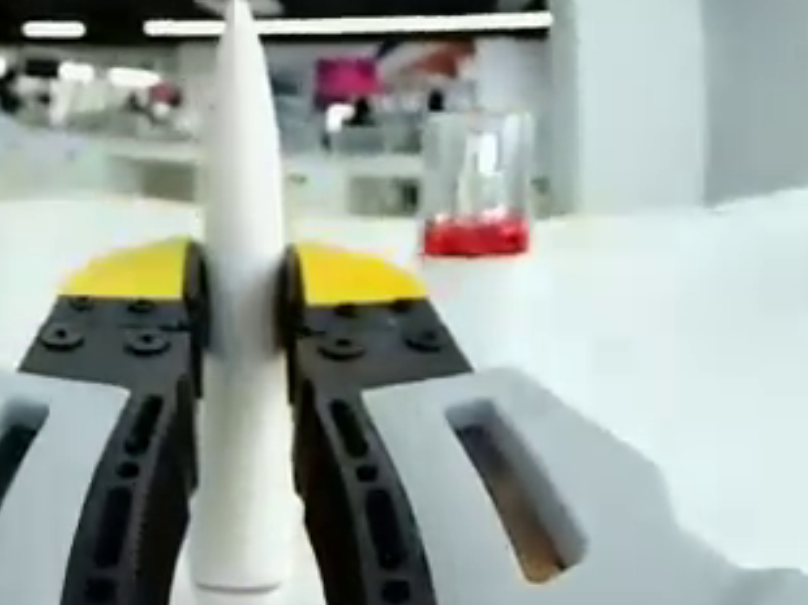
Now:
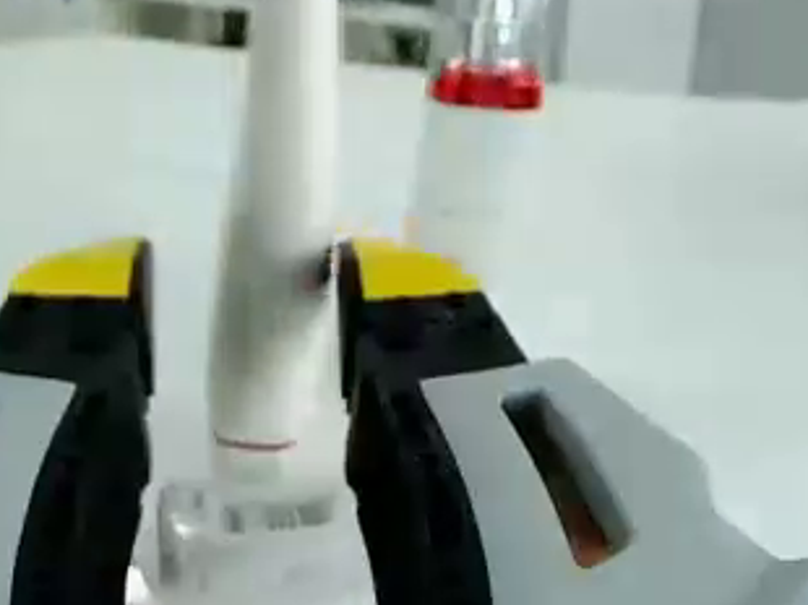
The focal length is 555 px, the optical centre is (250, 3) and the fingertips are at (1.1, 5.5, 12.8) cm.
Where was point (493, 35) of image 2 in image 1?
[478, 187]
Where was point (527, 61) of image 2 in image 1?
[514, 204]
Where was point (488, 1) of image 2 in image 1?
[471, 154]
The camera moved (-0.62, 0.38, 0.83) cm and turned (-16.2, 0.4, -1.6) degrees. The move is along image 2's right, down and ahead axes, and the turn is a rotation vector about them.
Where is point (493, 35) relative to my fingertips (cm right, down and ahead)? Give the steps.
Same point in image 1: (478, 187)
Lens distortion: too large to triangulate
Estimated depth ≈ 16.3 cm
Right of the camera ≈ 7.7 cm
Down from the camera ≈ 1.0 cm
Offset = (right, down, depth) - fingertips = (7.7, 1.0, 16.3) - (1.1, 5.5, 12.8) = (6.6, -4.5, 3.5) cm
Would closing now pinch that exact spot? no
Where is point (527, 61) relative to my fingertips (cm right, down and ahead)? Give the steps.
Same point in image 1: (514, 204)
Lens distortion: too large to triangulate
Estimated depth ≈ 16.1 cm
Right of the camera ≈ 8.9 cm
Down from the camera ≈ 1.9 cm
Offset = (right, down, depth) - fingertips = (8.9, 1.9, 16.1) - (1.1, 5.5, 12.8) = (7.8, -3.6, 3.3) cm
Would closing now pinch that exact spot? no
